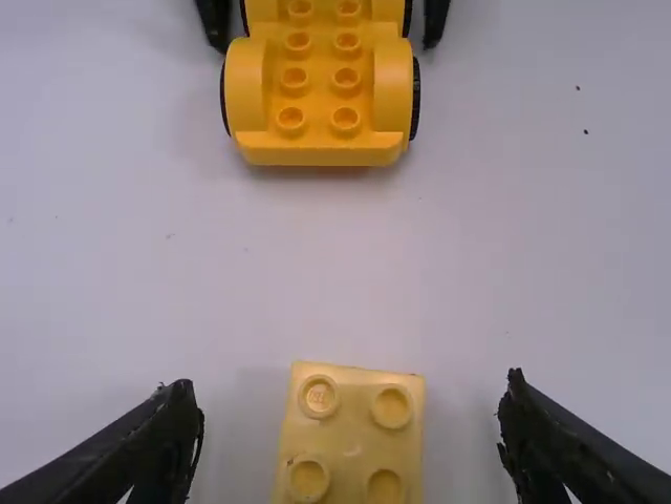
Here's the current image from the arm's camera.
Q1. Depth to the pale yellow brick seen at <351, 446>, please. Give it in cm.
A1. 8.9

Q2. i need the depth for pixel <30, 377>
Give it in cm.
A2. 11.5

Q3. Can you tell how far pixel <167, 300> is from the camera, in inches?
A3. 4.8

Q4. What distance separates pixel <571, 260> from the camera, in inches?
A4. 5.0

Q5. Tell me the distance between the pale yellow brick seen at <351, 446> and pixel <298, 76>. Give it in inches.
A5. 4.2

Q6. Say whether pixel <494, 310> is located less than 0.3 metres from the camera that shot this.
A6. yep

